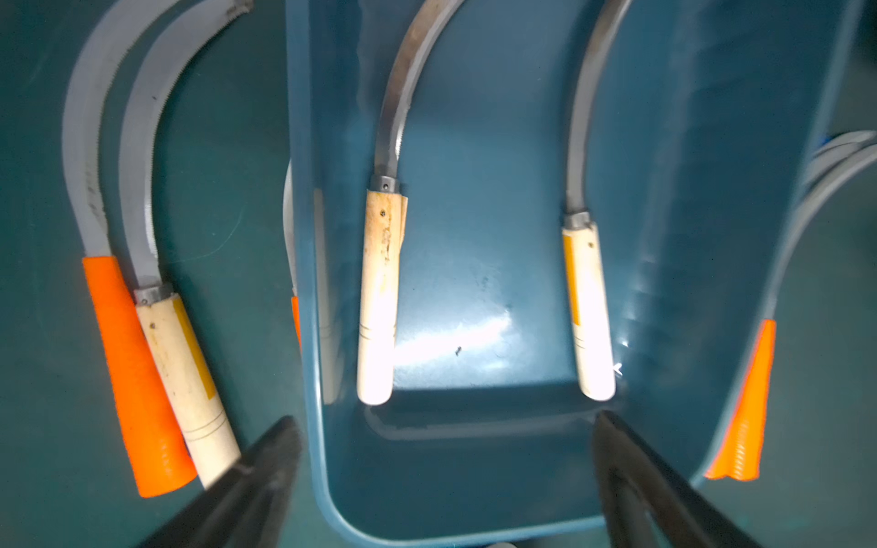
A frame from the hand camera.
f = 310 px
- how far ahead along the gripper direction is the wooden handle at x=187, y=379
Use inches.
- 2.9 inches or so.
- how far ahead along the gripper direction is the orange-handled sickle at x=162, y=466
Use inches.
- 2.3 inches or so.
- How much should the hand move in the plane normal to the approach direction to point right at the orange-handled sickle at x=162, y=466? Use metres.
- It's 0.172 metres to the left and 0.105 metres down in the gripper's frame.
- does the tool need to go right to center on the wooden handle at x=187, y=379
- No
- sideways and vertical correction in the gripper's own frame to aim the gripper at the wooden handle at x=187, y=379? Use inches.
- To center the wooden handle at x=187, y=379 on the tool axis, the gripper moves 5.9 inches to the left and 2.0 inches down.
